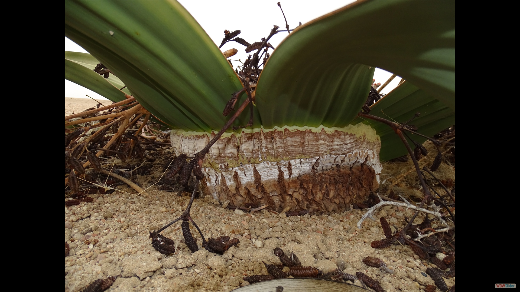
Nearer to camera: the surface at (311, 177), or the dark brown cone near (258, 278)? the dark brown cone near (258, 278)
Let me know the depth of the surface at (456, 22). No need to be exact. 226 millimeters
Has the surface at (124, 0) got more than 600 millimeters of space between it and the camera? no
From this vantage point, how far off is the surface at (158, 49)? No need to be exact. 299 millimeters
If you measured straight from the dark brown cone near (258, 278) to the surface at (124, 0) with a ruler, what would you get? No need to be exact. 266 millimeters
